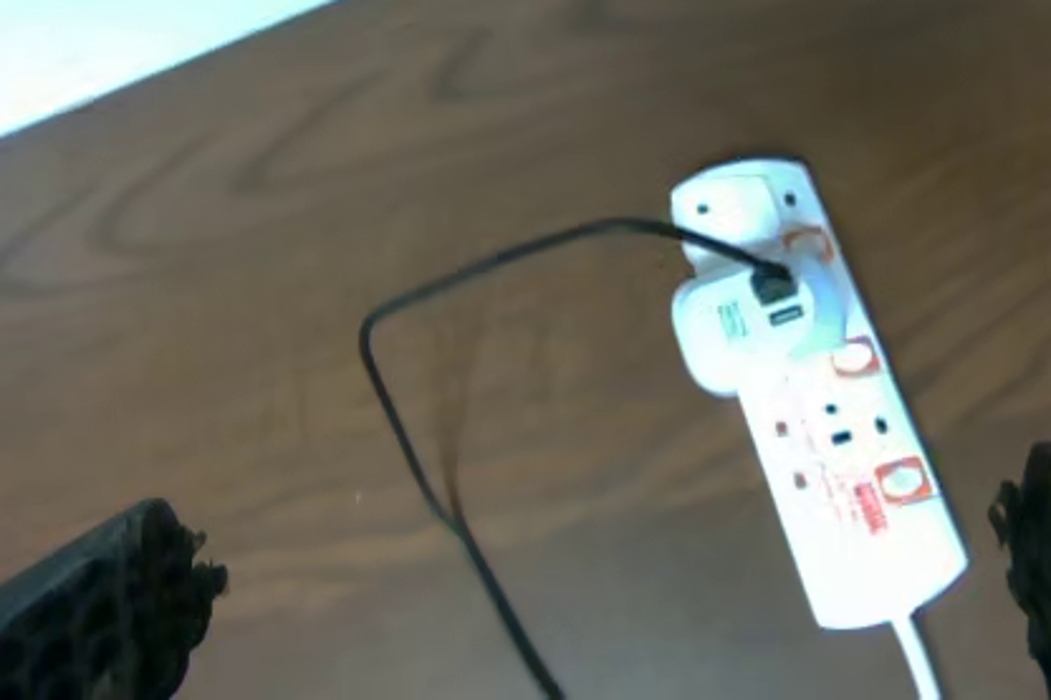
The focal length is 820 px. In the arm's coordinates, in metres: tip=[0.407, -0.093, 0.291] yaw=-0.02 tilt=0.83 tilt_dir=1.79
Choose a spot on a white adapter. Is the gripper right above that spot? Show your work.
White adapter: pixel (776, 342)
Spot straight below the gripper: (738, 554)
Error right in the picture: about 0.024 m
Error up in the picture: about 0.081 m
Picture right, in the arm's axes = (cos(yaw), sin(yaw)) = (cos(-0.02), sin(-0.02)) = (1.000, -0.020)
Picture up, in the arm's axes = (-sin(yaw), cos(yaw)) = (0.020, 1.000)
Move = error right * picture right + error up * picture up = 0.024 * (1.000, -0.020) + 0.081 * (0.020, 1.000) = (0.026, 0.081) m
Target = tip + move = (0.407, -0.093) + (0.026, 0.081) = (0.433, -0.012) m
Length of the move = sqrt(0.026^2 + 0.081^2) = 0.085 m
Lined up (within 0.02 m)? 0.085 >= 0.02, so no
